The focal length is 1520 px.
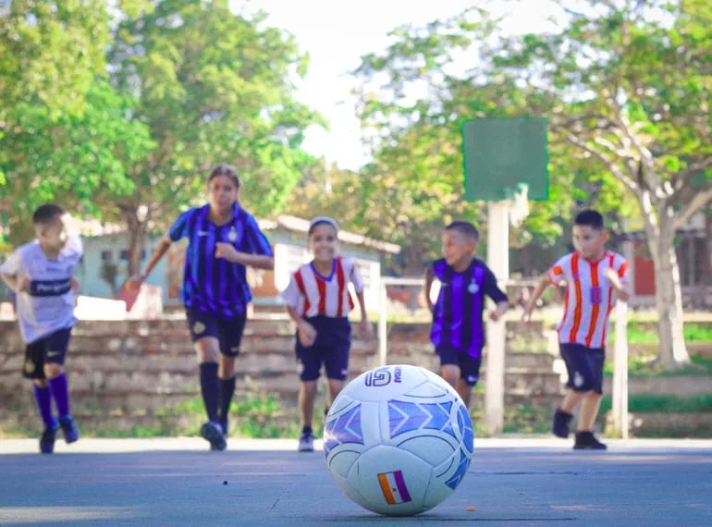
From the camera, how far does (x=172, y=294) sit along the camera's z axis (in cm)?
5544

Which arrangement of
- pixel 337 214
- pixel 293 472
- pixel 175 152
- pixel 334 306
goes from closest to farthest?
pixel 293 472 → pixel 334 306 → pixel 175 152 → pixel 337 214

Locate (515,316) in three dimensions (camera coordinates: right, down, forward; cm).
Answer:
(263, 88, 2516)

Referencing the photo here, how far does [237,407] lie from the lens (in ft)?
59.7

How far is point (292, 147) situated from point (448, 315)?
3881 centimetres

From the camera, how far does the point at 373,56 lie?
98.5ft

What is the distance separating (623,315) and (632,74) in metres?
11.5

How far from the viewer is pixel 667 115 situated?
28266mm

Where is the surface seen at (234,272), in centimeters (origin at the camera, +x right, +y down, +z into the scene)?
(-94, 7, 1177)

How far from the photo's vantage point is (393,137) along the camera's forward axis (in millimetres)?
29781

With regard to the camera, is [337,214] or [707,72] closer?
[707,72]

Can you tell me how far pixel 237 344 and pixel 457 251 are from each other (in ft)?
6.16

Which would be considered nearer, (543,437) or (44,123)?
(543,437)

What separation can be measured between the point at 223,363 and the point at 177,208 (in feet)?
118

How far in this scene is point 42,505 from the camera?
23.3 ft

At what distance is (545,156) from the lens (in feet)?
53.2

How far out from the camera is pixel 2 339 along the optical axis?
20.6m

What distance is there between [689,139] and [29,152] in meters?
17.4

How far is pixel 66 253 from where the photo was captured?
12.3 metres

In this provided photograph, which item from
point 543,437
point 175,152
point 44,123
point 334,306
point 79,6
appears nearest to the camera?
point 334,306

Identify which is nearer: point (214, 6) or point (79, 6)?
point (79, 6)

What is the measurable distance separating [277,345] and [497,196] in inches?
206

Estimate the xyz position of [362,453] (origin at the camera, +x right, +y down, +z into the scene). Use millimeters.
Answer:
(28, 770, 6176)
